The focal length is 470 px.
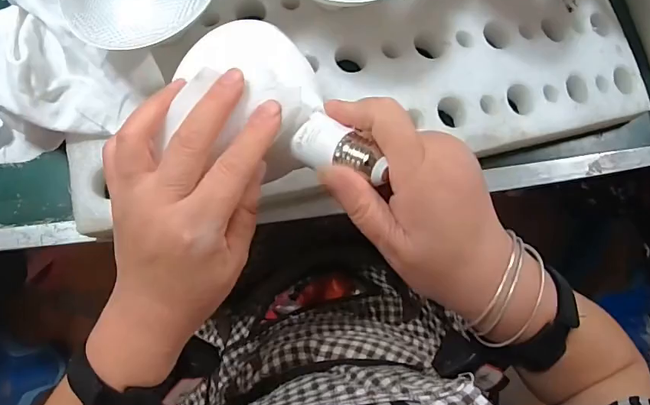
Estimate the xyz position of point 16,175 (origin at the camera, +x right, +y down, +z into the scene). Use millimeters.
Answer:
(-277, -24, 359)

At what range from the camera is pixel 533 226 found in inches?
42.28

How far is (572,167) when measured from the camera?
41.1 centimetres

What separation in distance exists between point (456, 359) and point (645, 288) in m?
0.664

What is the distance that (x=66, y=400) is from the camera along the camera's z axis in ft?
0.840

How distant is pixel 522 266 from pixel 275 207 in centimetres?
18.1

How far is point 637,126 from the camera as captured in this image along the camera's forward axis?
0.414 metres

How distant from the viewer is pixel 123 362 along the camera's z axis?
25.1 centimetres

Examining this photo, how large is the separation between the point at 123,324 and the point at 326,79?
23.3 cm

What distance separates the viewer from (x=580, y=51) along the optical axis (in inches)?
15.31

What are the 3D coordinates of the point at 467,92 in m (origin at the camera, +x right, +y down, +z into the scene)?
(0.122, -0.089, 0.373)

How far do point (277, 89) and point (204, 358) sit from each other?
7.84 inches

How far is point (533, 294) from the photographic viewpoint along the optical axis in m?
0.263

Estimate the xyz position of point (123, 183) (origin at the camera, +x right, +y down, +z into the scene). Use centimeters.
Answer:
(-10.6, -1.0, 23.1)

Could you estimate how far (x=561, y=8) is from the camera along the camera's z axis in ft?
1.295

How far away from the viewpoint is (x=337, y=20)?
0.371 m
